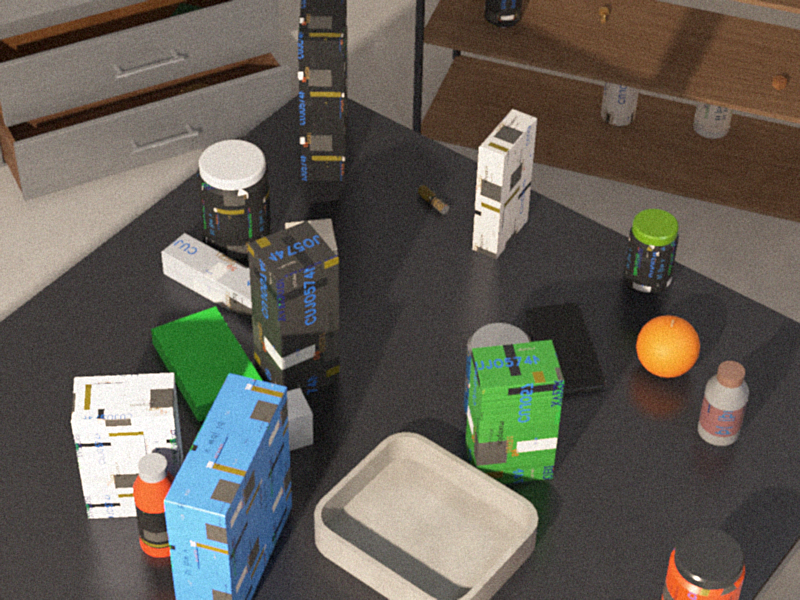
Prompt: I want to know how far the bottle seen at (152,503) is from the camera.
Response: 6.0 feet or so.

Prompt: Which is farther out, the surface at (367,228) or the tray seen at (424,524)?
Response: I'd go with the surface at (367,228).

Prompt: So how far away from us is the jar seen at (651,251) in this picture?
Response: Around 7.0 feet.

Prompt: The box seen at (504,183) is how far from the camera?
Response: Somewhere near 7.1 feet.

